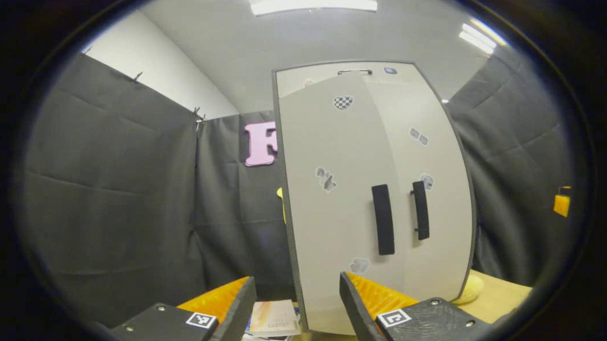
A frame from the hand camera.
The estimated depth of point [267, 273] from the camera is 0.70 m.
For point [374, 295] versus point [179, 147], the deeper object is point [179, 147].
In this image, the depth of point [226, 137] is roughly 0.93 m.
The segment joining point [180, 152] and point [226, 137] has a length of 0.29 m.
Point [251, 179] is at a depth of 0.87 m.
